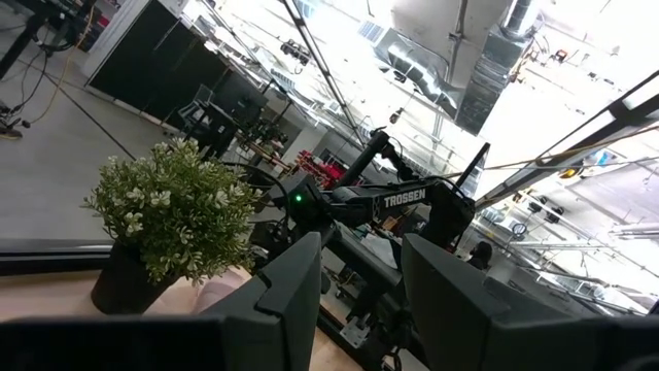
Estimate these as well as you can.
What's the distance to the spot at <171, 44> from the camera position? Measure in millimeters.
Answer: About 4007 millimeters
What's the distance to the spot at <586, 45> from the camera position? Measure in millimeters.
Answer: About 2340 millimeters
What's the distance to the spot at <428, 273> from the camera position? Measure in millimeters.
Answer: About 82 millimeters
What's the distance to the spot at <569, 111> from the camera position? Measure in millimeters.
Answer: About 2860 millimeters
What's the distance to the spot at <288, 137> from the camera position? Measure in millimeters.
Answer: About 4733 millimeters
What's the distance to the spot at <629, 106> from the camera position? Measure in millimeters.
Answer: About 1954 millimeters
